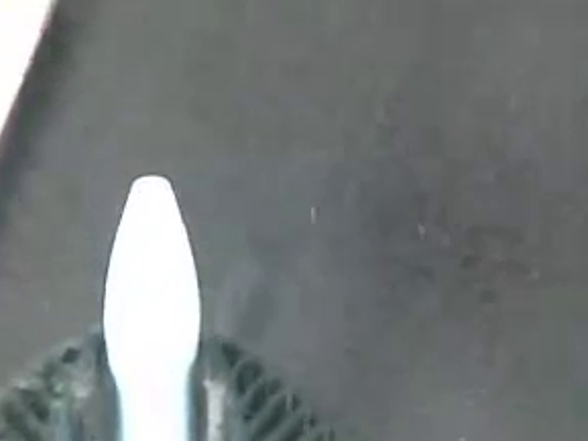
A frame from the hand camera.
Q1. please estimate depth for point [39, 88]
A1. In camera coordinates, point [39, 88] has a depth of 18.8 cm.

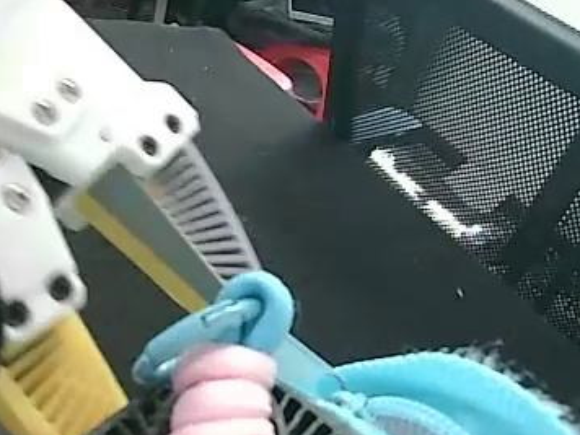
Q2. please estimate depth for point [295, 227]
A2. In camera coordinates, point [295, 227] has a depth of 55.1 cm.

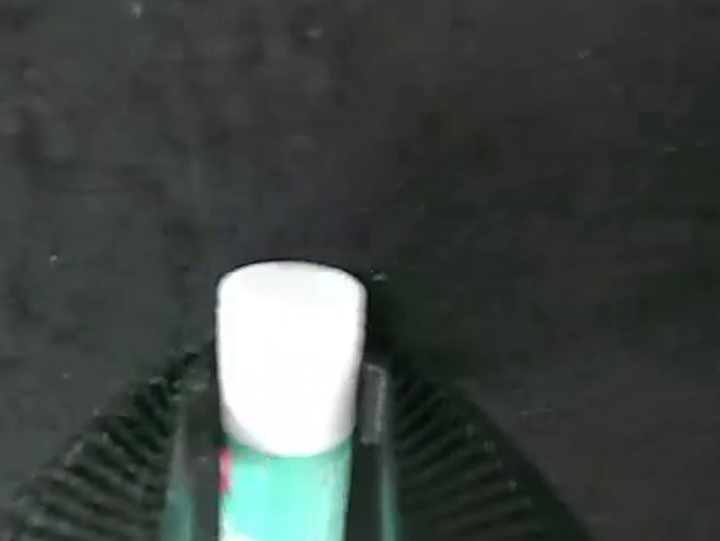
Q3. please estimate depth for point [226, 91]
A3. In camera coordinates, point [226, 91] has a depth of 9.8 cm.

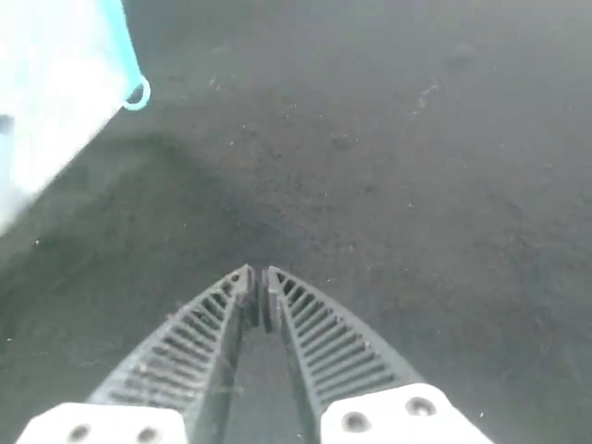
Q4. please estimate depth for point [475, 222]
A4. In camera coordinates, point [475, 222] has a depth of 25.3 cm.

